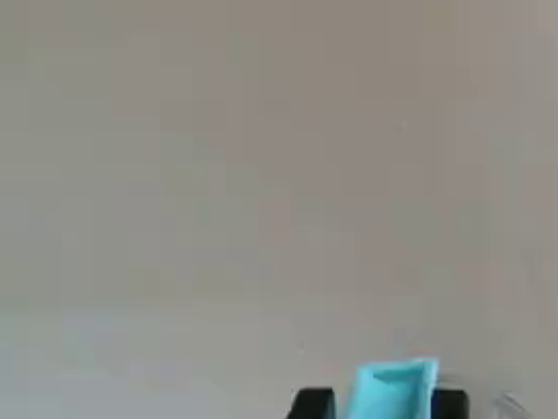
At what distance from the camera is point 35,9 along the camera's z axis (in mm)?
580

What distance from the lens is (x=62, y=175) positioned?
0.478m

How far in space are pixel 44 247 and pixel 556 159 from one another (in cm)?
29.7

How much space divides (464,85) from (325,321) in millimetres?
205

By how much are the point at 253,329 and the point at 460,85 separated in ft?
0.737

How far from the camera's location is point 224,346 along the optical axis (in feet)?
1.315

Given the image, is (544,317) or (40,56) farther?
(40,56)

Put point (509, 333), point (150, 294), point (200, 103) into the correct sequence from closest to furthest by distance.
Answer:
point (509, 333) < point (150, 294) < point (200, 103)

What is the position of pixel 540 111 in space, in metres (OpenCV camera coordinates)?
(0.171, -0.064, 0.501)

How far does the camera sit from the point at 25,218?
1.500ft

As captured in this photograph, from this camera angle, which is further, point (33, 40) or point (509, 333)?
point (33, 40)

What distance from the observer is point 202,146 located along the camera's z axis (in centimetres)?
48.9

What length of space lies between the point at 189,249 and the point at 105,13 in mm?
220

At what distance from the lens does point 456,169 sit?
470 mm

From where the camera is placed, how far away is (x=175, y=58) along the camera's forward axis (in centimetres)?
54.3

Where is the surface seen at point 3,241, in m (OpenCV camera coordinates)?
(-0.141, 0.016, 0.448)

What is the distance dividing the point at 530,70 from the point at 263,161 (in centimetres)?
19.9

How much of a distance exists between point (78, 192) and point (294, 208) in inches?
4.70

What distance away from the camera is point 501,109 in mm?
503

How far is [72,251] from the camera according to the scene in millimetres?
441

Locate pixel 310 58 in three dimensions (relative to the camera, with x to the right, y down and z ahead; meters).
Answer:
(0.022, -0.102, 0.541)

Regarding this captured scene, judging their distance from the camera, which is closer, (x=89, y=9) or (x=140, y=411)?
(x=140, y=411)

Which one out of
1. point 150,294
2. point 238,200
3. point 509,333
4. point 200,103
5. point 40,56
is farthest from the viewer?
point 40,56
